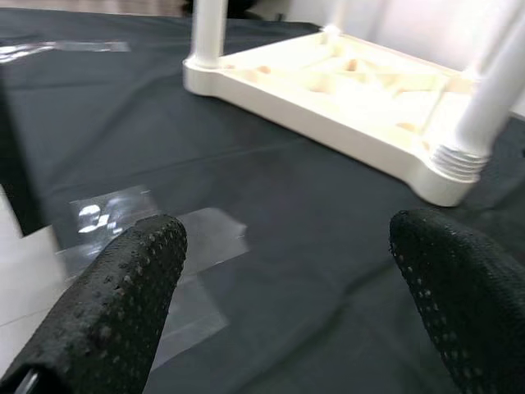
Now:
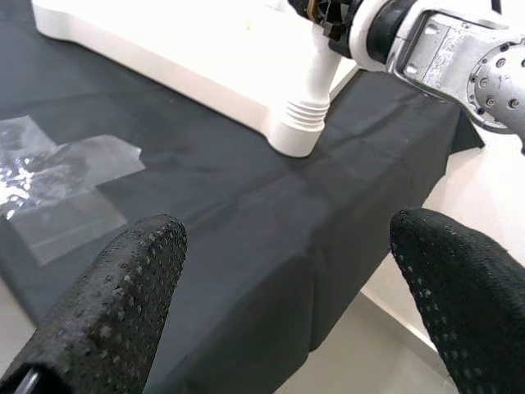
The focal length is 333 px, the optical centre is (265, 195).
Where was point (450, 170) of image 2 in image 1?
out of view
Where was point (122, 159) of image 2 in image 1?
[224, 240]
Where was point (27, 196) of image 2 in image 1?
hidden
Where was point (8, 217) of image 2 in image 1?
hidden
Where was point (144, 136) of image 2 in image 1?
[248, 211]
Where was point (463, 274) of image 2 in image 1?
on the gripper
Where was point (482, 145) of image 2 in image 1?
out of view
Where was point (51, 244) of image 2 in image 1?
hidden
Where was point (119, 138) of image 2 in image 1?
[223, 212]
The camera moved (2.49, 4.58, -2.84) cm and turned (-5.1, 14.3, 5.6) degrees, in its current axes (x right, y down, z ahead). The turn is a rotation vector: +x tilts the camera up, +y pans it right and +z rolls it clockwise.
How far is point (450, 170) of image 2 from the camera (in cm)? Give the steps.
Same point in image 1: out of view, so can't triangulate
Depth ≈ 76.1 cm
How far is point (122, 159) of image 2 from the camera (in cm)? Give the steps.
Same point in image 1: (224, 240)
Lens distortion: small
Corrected for the turn = (224, 240) rotated by (5.1, -14.3, -5.6) degrees = (139, 220)
Disparity in y = 220 − 159 = 61 px
Pixels from centre = 220 − 195 = 25 px
Depth = (focal length × move down − pixels from centre × move ahead) / disparity = (333 × 4.58 − 25 × (-2.84)) / 61 = (1525.14 − (-71)) / 61 = 1596.14 / 61 = 26.2 cm
